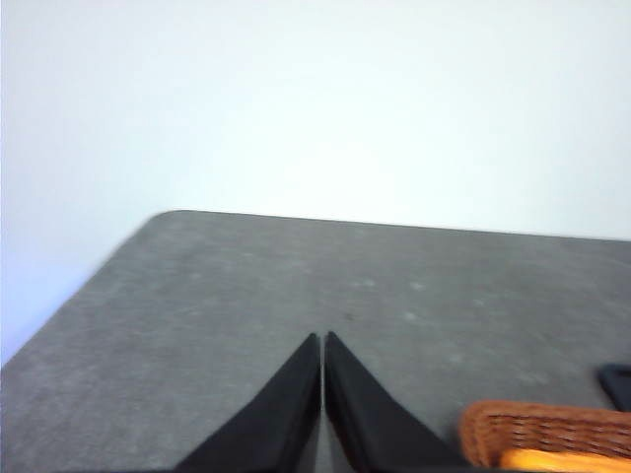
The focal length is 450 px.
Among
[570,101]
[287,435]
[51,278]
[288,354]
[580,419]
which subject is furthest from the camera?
[51,278]

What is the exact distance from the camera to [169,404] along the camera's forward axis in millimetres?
419

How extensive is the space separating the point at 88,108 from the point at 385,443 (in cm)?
80.9

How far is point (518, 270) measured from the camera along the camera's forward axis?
685 mm

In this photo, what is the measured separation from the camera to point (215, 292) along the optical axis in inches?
23.11

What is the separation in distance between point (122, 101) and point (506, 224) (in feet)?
2.245

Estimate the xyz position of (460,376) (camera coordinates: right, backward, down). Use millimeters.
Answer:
(140, -474, 149)

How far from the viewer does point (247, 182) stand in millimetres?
790

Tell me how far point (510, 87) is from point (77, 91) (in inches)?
26.95

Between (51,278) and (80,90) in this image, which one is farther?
(51,278)

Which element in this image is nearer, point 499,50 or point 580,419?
point 580,419

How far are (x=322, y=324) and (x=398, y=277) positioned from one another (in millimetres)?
161

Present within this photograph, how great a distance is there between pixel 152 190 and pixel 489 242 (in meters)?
0.595

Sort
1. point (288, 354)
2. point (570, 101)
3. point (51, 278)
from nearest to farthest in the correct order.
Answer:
point (288, 354) < point (570, 101) < point (51, 278)

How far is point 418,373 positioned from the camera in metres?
0.473

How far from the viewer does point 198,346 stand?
492 mm

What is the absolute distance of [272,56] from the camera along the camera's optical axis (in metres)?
0.694

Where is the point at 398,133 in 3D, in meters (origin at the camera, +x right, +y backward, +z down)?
(0.117, -0.740, -0.169)

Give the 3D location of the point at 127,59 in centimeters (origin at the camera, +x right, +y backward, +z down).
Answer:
(-31.2, -70.0, -27.4)

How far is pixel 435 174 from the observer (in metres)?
0.769

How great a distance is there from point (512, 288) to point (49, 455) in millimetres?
569

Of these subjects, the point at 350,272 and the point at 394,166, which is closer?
the point at 350,272

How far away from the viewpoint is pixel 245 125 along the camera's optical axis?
2.441ft
